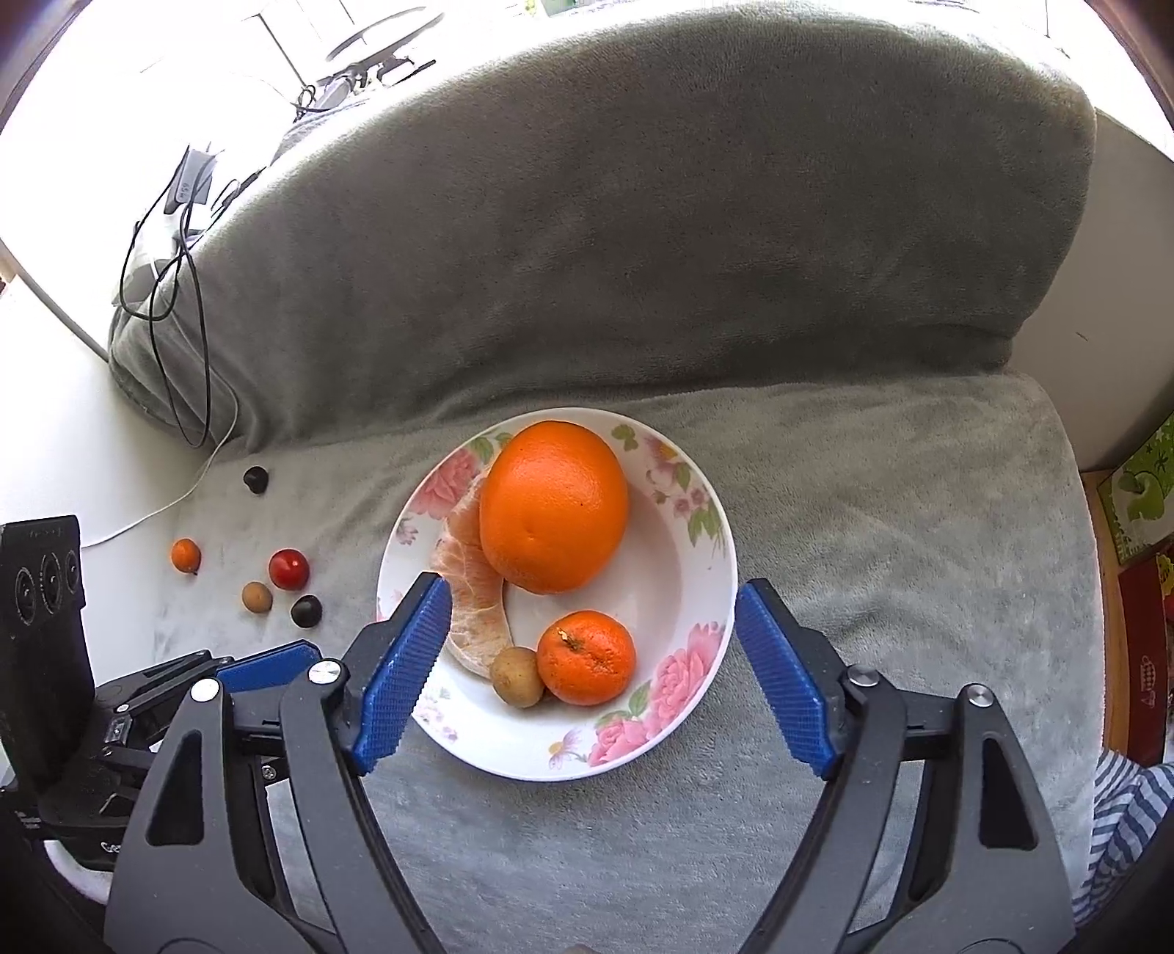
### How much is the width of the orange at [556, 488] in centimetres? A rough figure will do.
6cm

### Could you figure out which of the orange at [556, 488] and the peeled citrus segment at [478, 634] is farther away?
the peeled citrus segment

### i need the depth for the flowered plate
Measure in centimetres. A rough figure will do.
19cm

